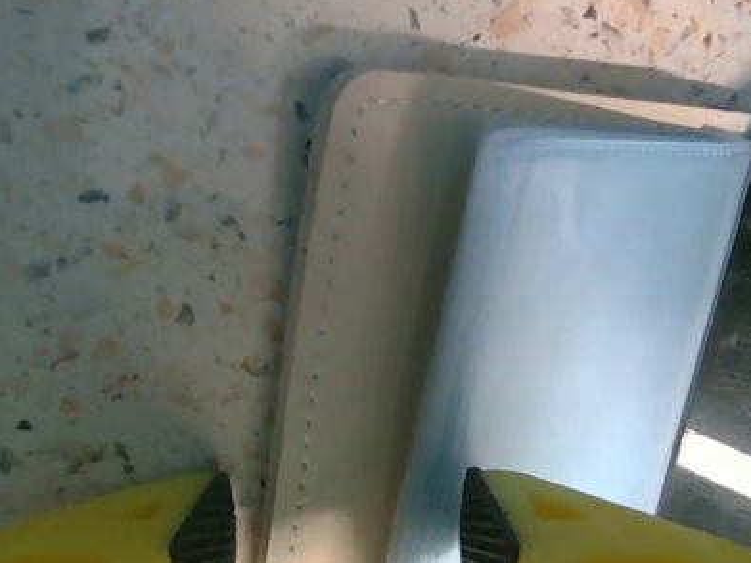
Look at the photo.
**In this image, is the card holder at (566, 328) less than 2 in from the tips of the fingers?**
yes

